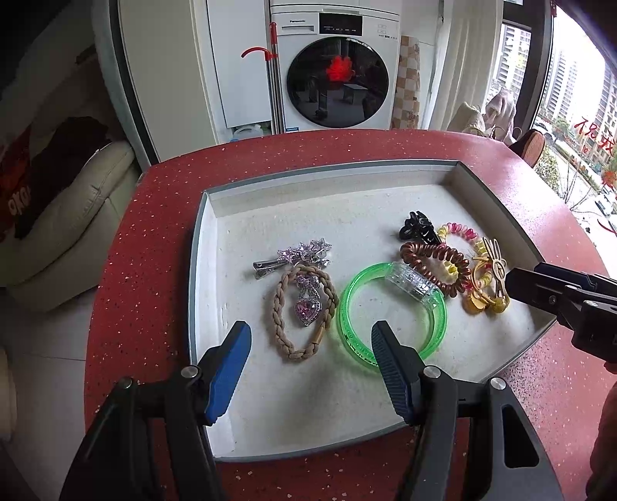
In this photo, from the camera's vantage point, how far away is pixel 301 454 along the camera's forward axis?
85 millimetres

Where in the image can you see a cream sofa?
(69, 224)

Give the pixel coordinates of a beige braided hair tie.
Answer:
(280, 308)

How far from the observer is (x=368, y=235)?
20.2 cm

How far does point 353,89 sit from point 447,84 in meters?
0.485

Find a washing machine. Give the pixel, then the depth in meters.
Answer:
(338, 69), 0.813 meters

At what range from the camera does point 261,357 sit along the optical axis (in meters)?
0.145

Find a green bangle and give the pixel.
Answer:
(438, 328)

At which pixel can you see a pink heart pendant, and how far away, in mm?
[307, 309], 156 mm

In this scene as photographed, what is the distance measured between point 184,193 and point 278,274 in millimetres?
185

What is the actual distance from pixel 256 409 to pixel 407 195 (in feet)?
0.791

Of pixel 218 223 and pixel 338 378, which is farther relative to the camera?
pixel 218 223

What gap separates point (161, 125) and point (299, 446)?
0.973 metres

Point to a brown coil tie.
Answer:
(432, 256)

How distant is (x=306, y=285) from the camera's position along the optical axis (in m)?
0.164

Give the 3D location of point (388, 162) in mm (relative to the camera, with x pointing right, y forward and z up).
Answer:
(79, 219, 103)

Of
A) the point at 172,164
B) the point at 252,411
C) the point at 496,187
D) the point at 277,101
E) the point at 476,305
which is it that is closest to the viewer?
the point at 252,411

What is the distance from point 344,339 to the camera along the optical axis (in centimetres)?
14.5

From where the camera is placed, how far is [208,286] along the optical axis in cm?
16.7

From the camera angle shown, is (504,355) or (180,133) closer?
(504,355)

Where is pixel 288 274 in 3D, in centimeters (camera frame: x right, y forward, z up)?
(-1.6, 16.6, -0.8)

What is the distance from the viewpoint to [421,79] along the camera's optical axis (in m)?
0.941

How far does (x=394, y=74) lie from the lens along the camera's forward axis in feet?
2.795
